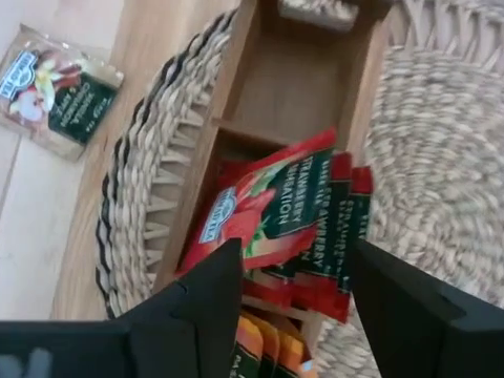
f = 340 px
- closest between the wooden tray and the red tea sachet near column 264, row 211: The red tea sachet.
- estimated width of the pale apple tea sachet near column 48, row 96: 72 mm.
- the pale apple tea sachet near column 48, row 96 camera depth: 213 mm.
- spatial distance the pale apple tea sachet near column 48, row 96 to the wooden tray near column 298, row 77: 158 mm.
